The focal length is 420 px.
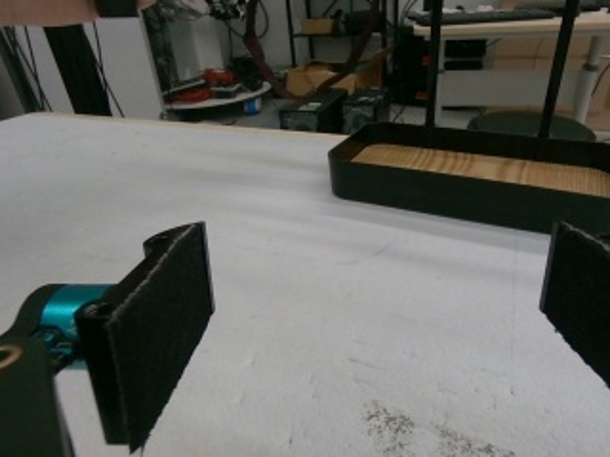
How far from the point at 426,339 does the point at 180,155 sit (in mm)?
325

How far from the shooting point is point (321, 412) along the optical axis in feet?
0.52

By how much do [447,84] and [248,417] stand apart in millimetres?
1800

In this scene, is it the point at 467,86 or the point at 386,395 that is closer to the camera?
the point at 386,395

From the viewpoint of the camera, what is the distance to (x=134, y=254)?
0.27 meters

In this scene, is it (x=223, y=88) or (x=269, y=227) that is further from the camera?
(x=223, y=88)

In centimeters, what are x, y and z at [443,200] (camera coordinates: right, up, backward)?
(9.2, 1.8, -26.9)

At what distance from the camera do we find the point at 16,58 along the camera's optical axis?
4.749 ft

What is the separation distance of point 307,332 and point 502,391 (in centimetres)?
8.7

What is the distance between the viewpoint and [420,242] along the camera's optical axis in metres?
0.25

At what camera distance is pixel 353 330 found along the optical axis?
194mm

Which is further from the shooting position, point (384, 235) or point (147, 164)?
point (147, 164)

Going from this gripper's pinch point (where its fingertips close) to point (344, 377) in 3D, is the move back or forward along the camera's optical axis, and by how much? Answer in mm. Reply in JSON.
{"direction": "forward", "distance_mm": 60}

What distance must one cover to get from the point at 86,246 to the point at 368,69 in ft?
8.15

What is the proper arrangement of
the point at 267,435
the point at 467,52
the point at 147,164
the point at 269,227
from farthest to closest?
the point at 467,52 → the point at 147,164 → the point at 269,227 → the point at 267,435

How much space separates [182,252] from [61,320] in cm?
2.4

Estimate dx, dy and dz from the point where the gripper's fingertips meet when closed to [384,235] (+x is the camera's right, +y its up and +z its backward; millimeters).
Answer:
(34, 2, -150)

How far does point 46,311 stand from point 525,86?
192.0 centimetres

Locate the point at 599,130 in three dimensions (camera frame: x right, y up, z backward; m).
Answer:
(1.562, 0.521, -2.082)

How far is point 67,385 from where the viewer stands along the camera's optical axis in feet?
0.61

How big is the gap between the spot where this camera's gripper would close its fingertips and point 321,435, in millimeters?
81

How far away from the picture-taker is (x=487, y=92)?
168.2cm

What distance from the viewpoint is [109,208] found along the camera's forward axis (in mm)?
332

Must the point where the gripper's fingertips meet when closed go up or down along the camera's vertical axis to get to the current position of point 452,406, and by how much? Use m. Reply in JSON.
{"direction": "down", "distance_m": 0.062}

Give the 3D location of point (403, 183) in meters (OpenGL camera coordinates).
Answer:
(0.067, 0.030, -0.277)

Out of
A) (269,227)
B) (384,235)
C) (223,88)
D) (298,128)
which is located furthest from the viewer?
(223,88)

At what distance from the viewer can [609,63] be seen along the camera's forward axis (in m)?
1.93
